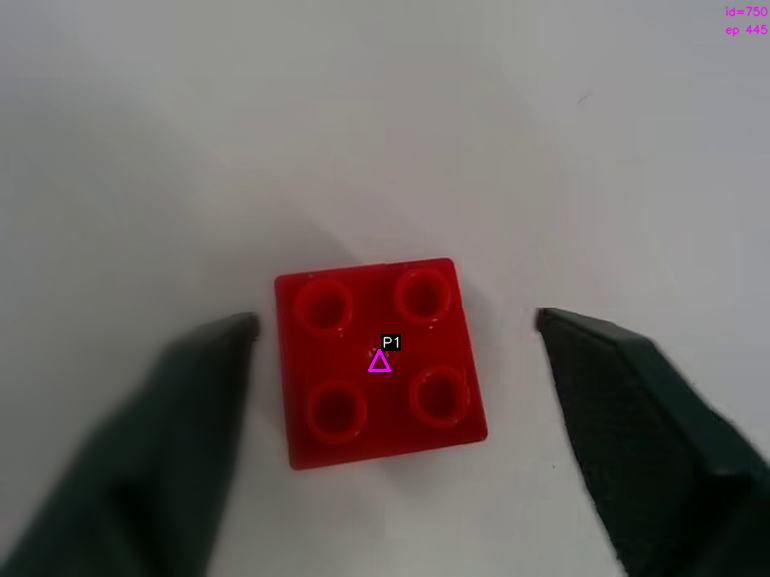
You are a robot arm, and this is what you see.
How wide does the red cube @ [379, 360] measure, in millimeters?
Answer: 36
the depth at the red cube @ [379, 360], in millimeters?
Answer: 88
